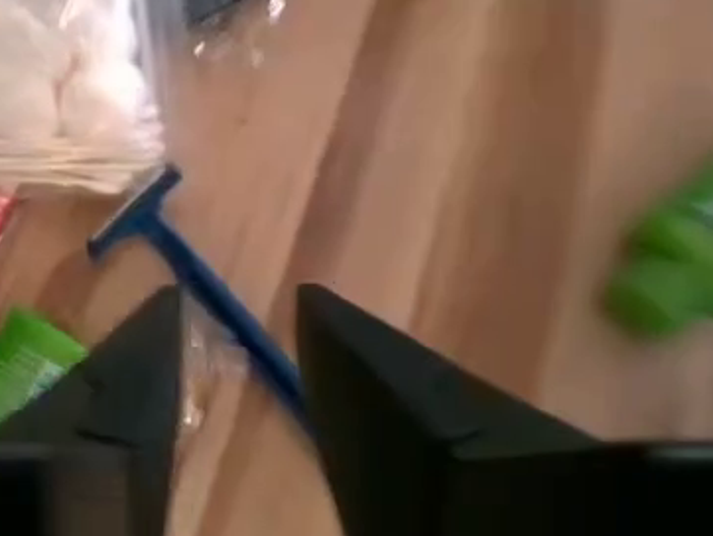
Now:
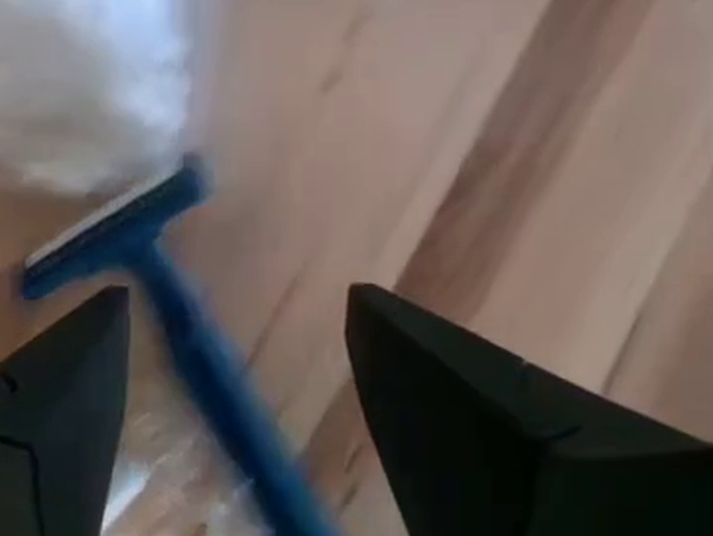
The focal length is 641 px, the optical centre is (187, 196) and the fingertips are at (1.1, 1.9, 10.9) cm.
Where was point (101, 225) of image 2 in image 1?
[127, 210]
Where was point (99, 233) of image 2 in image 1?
[127, 214]
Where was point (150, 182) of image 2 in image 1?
[152, 181]
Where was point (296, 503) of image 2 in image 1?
[273, 356]
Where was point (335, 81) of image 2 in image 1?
[243, 123]
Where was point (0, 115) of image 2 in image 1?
[73, 155]
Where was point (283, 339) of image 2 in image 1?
[242, 262]
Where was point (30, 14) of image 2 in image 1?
[83, 100]
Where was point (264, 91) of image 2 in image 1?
[205, 128]
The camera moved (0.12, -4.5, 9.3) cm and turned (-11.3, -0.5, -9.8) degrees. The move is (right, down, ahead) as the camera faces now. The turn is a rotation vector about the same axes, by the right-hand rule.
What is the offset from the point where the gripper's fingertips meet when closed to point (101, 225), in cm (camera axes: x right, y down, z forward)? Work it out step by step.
Match in image 1: (127, 210)
Lens distortion: small
Without the rotation = (127, 210) rotated by (11.3, 0.5, 9.8) degrees = (141, 73)
Shift in y = 73 - 225 = -152 px
Pixels from centre = 73 - 196 = -123 px
Depth = (focal length × move down - pixels from centre × move ahead) / shift = (641 × (-4.5) - (-123) × 9.3) / (-152) = (-2884.5 - (-1143.9)) / (-152) = -1740.6 / (-152) = 11.5 cm
Right of the camera = (x - centre x) × depth / focal length = (101 - 187) × 11.5 / 641 = -1.5 cm
Down from the camera = (y - centre y) × depth / focal length = (225 - 196) × 11.5 / 641 = 0.5 cm
Offset = (right, down, depth) - fingertips = (-1.5, 0.5, 11.5) - (1.1, 1.9, 10.9) = (-2.6, -1.4, 0.6) cm
Between the fingers? maybe
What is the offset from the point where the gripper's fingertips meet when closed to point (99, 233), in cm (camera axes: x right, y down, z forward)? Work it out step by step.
Match in image 1: (127, 214)
Lens distortion: small
Without the rotation = (127, 214) rotated by (11.3, 0.5, 9.8) degrees = (140, 77)
Shift in y = 77 - 233 = -156 px
Pixels from centre = 77 - 196 = -119 px
Depth = (focal length × move down - pixels from centre × move ahead) / shift = (641 × (-4.5) - (-119) × 9.3) / (-156) = (-2884.5 - (-1106.7)) / (-156) = -1777.8 / (-156) = 11.4 cm
Right of the camera = (x - centre x) × depth / focal length = (99 - 187) × 11.4 / 641 = -1.6 cm
Down from the camera = (y - centre y) × depth / focal length = (233 - 196) × 11.4 / 641 = 0.7 cm
Offset = (right, down, depth) - fingertips = (-1.6, 0.7, 11.4) - (1.1, 1.9, 10.9) = (-2.7, -1.2, 0.5) cm
Between the fingers? maybe
